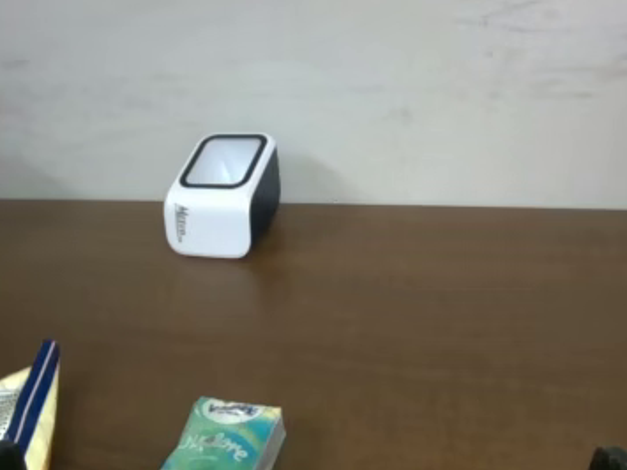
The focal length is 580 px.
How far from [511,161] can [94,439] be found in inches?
18.10

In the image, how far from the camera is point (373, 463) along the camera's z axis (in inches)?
12.31

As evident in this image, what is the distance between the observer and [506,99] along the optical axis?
562 mm

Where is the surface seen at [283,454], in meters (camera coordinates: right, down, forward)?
(-0.017, 0.127, 0.324)

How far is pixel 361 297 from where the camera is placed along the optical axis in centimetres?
47.3

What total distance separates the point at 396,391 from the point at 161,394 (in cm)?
15.7

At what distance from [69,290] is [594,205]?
1.711 ft

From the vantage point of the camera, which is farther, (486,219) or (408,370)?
(486,219)

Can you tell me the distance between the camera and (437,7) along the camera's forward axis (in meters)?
0.541

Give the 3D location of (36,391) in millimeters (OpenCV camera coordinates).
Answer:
(-145, 82, 292)

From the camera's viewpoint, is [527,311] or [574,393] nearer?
[574,393]

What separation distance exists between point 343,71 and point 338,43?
0.091 feet

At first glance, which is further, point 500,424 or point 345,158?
point 345,158

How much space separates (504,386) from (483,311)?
0.087m

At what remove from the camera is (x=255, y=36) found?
0.598 meters

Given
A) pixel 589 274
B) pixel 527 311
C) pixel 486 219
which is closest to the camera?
pixel 527 311

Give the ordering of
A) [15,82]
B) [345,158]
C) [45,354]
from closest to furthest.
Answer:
[45,354], [345,158], [15,82]

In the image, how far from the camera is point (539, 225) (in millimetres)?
566

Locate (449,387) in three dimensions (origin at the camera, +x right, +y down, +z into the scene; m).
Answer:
(0.087, 0.098, 0.365)

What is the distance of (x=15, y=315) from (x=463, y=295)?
38.4cm

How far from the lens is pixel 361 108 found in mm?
602

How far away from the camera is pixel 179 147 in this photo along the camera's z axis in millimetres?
678

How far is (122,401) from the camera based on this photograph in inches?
14.89
